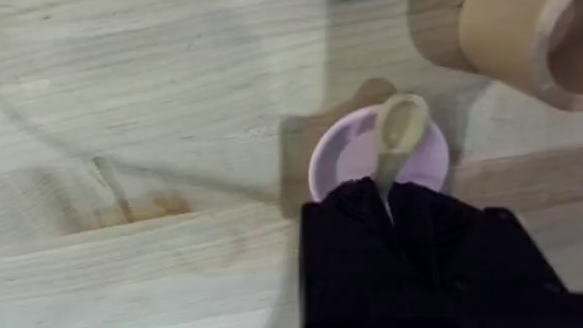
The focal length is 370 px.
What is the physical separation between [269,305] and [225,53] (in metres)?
0.176

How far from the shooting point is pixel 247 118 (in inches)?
7.89

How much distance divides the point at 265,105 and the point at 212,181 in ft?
0.181

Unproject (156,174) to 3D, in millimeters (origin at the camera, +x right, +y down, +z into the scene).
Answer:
(-76, 6, 212)

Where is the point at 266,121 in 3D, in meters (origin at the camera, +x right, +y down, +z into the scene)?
(-0.013, -0.023, 0.202)

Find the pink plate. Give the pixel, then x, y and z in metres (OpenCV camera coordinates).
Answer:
[350, 155], at (0.033, -0.005, 0.208)

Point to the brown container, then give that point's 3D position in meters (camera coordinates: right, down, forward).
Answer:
(544,34), at (0.092, -0.047, 0.133)

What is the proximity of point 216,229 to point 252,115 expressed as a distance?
78mm

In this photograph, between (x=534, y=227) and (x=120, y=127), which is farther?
(x=534, y=227)

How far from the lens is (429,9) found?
0.182m

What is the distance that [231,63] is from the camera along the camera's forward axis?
0.187 meters

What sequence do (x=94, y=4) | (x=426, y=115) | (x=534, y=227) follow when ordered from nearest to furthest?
(x=94, y=4) < (x=426, y=115) < (x=534, y=227)

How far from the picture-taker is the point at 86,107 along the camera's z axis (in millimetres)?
192

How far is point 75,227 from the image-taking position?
8.83 inches

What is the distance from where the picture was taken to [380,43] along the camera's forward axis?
0.187 meters

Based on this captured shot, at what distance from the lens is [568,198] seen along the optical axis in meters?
0.241

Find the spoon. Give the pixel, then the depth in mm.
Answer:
[398, 128], 199 mm

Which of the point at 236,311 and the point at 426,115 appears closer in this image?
the point at 426,115

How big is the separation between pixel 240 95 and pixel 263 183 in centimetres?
5.4

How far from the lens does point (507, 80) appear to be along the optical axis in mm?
162
